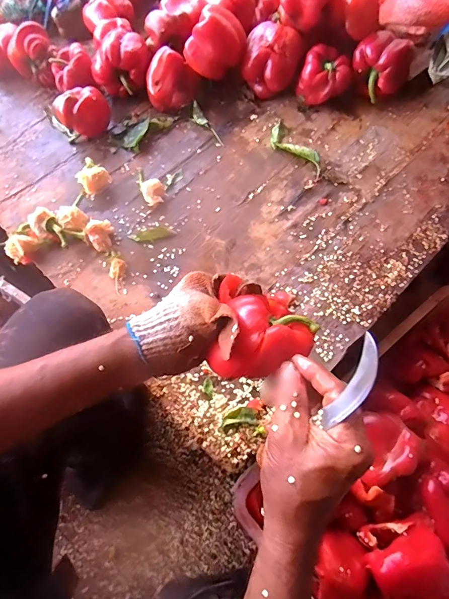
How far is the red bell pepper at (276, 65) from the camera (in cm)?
69.0
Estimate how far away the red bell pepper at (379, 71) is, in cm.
68.5
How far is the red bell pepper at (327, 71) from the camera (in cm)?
68.7
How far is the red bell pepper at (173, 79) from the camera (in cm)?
69.4
